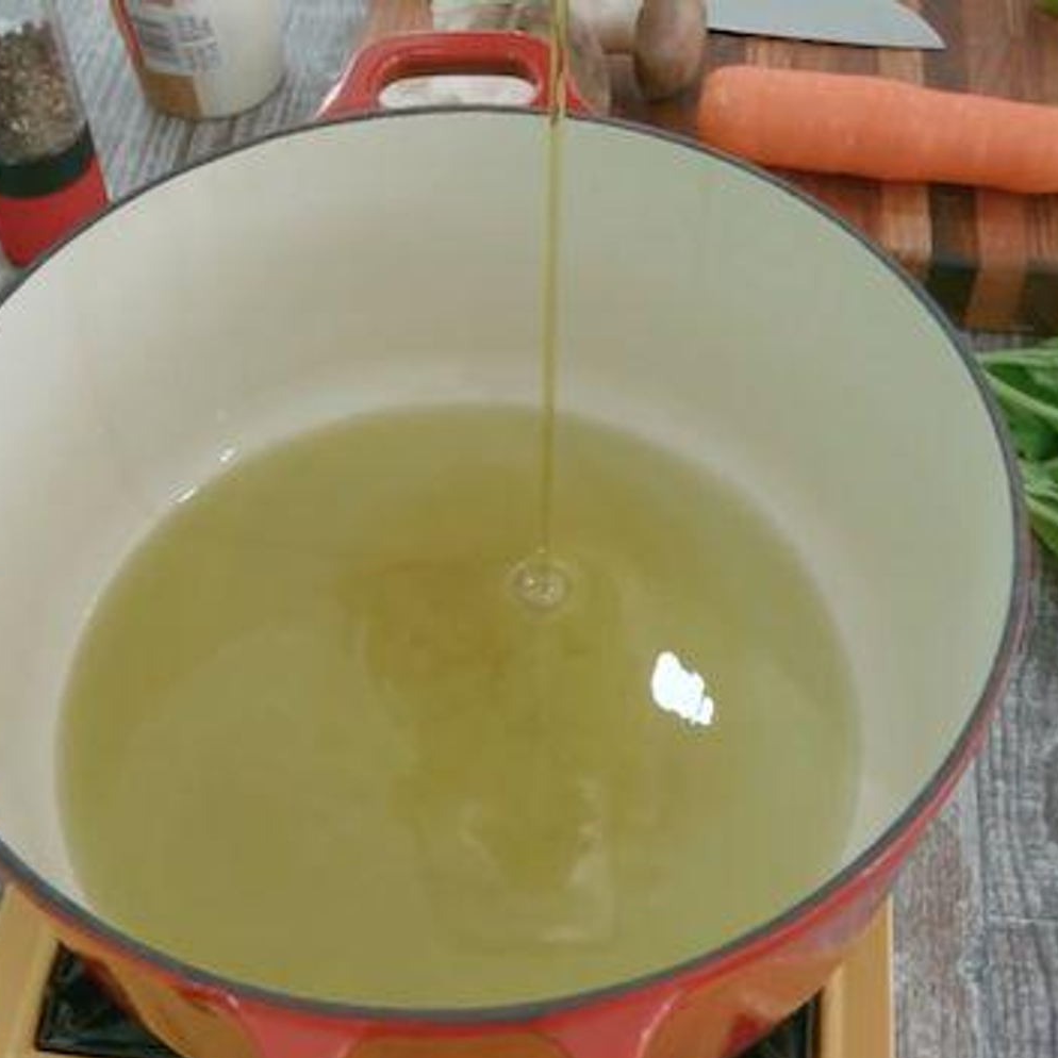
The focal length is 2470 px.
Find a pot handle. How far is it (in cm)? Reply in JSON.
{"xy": [441, 63], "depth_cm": 85.9}
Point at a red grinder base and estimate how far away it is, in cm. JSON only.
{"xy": [44, 215], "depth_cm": 97.3}
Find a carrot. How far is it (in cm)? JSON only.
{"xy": [913, 134], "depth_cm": 100.6}
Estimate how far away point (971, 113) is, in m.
1.01
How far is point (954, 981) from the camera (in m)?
0.81
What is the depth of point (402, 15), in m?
1.07
